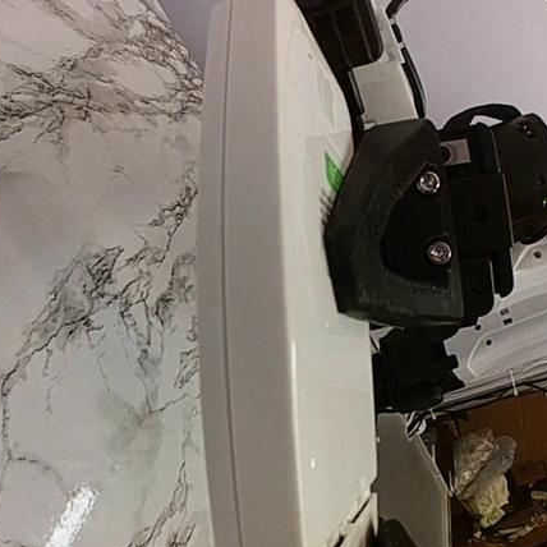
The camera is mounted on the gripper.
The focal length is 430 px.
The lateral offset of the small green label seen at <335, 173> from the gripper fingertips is 0.003 metres right.
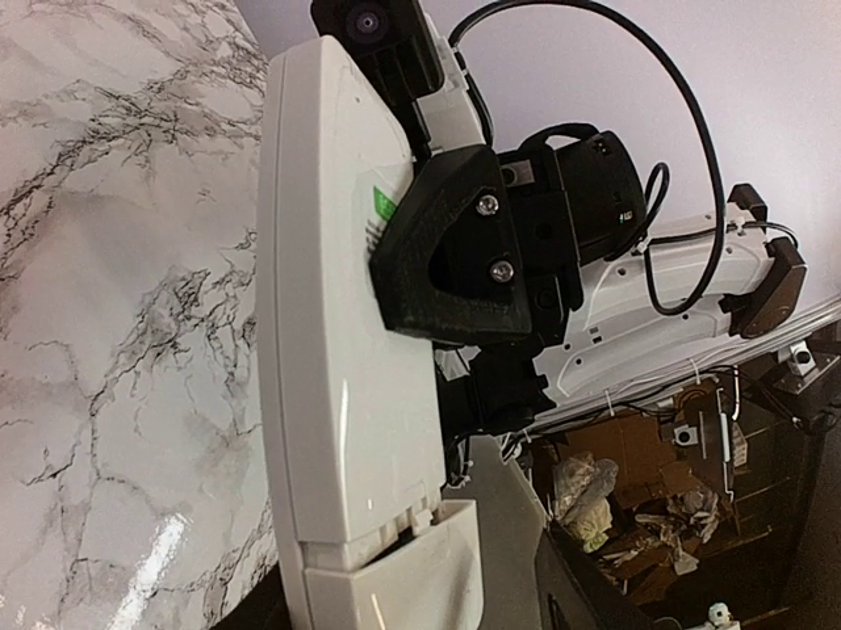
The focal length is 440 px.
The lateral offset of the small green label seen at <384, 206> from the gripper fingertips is 0.011 metres left.
